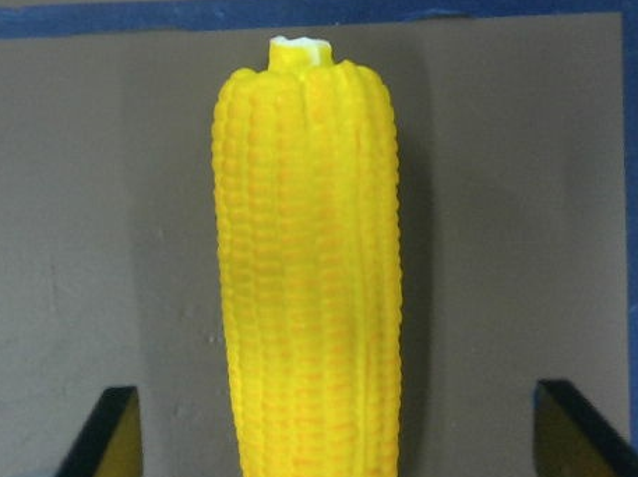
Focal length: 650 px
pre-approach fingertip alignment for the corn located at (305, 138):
left by 7 millimetres and up by 64 millimetres
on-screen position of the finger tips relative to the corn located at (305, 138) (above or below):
below
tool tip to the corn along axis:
7 millimetres
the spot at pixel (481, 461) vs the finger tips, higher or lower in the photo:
lower
